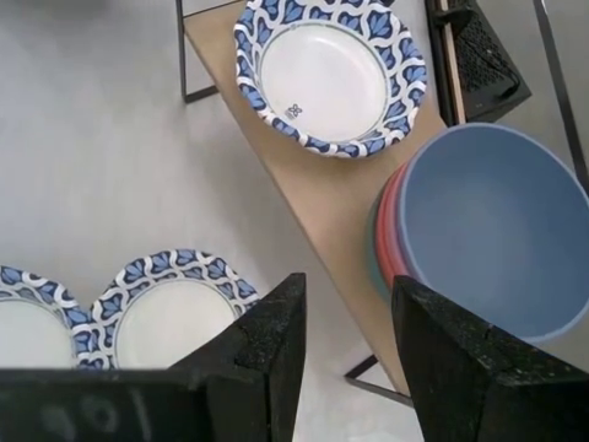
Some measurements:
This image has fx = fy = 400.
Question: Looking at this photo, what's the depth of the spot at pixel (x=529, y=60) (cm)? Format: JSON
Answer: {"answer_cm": 191.3}

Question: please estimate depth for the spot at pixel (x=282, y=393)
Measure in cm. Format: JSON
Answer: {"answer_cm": 7.8}

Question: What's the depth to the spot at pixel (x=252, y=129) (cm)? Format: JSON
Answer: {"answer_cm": 37.3}

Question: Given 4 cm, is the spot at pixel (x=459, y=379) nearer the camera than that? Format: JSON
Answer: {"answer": false}

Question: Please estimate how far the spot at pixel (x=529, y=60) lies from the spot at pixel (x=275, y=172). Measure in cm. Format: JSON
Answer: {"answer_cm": 209.9}

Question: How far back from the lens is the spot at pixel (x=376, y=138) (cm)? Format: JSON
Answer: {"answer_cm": 34.2}

